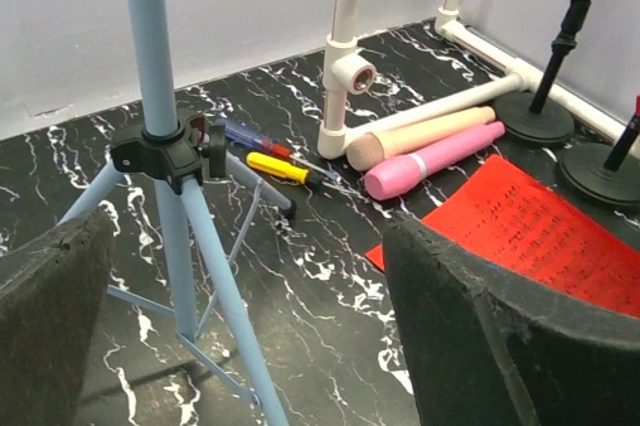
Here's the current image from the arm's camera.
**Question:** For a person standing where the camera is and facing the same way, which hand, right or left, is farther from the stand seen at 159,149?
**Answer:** right

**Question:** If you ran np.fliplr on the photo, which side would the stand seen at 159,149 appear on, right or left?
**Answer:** right

